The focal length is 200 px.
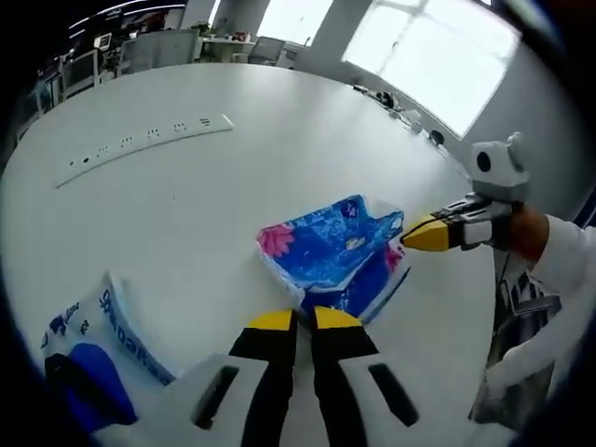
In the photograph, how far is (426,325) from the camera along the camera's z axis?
6.64 inches

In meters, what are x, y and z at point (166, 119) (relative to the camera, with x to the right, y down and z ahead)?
(-0.218, -0.162, 0.223)

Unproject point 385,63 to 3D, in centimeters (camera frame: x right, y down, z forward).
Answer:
(95.6, -186.3, 160.4)

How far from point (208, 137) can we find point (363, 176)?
0.794ft

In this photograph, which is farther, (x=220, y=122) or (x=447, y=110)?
(x=447, y=110)

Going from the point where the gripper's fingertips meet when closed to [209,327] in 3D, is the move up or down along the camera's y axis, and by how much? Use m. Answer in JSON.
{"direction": "down", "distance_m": 0.022}

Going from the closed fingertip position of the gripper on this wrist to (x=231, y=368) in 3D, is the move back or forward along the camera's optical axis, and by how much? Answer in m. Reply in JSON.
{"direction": "back", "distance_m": 0.070}

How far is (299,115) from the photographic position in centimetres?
36.9

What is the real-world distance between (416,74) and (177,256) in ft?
8.134

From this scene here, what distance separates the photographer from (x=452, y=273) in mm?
242

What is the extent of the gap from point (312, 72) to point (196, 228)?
303.5cm

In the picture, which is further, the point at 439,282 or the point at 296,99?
the point at 296,99

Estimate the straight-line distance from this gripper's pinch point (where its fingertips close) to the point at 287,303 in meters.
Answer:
0.023

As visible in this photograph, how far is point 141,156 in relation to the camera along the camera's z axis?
167 mm

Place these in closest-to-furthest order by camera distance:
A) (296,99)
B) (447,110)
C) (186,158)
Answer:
(186,158), (296,99), (447,110)

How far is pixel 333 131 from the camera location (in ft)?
1.233

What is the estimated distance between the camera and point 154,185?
0.508ft

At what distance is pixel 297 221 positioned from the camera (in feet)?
0.506

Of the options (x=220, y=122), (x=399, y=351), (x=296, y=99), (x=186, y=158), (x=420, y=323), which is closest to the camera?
(x=399, y=351)

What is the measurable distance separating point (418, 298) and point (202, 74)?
72.8 centimetres

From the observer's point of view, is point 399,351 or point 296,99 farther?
point 296,99

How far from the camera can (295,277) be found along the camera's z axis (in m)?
0.125

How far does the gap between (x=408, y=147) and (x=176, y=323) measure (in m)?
0.714

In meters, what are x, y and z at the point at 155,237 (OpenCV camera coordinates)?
(-0.123, 0.013, 0.129)

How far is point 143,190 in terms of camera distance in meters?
0.147

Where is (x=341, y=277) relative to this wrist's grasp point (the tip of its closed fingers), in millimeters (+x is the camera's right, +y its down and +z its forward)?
(28, -13, 4)

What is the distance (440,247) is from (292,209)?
15.6cm
